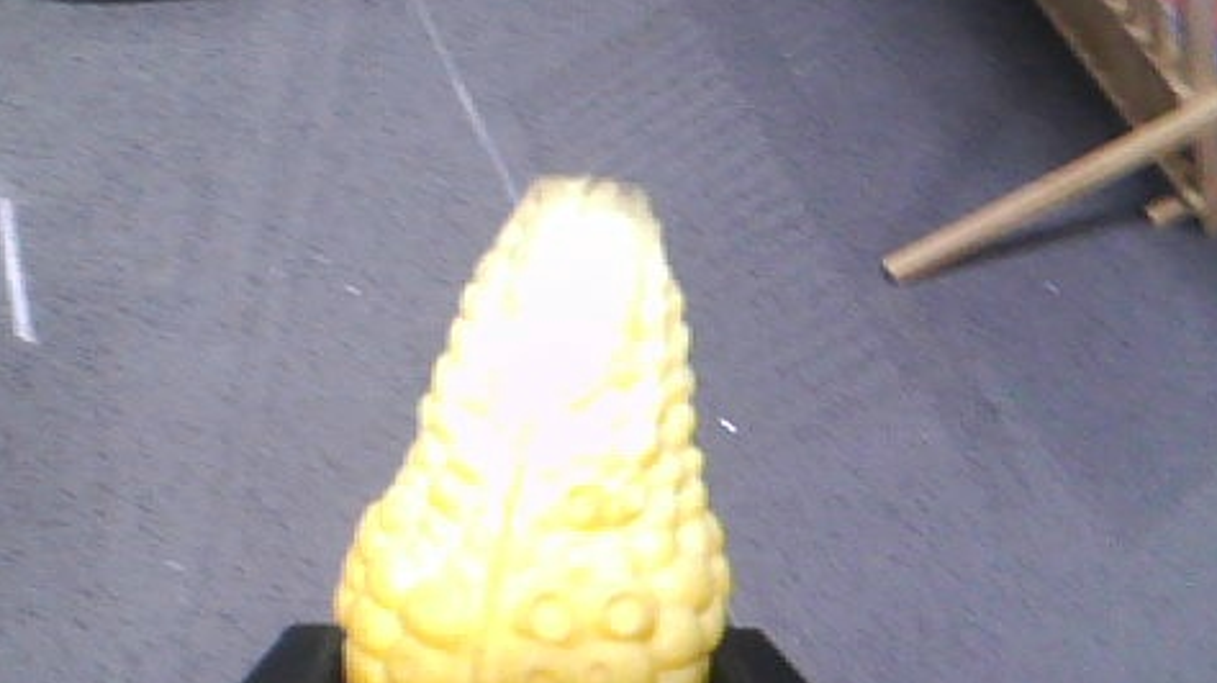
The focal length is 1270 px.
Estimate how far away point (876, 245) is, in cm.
73.0
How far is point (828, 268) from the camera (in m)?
0.709
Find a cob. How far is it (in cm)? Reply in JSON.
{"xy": [532, 599], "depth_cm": 10.6}
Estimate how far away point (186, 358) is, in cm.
55.8
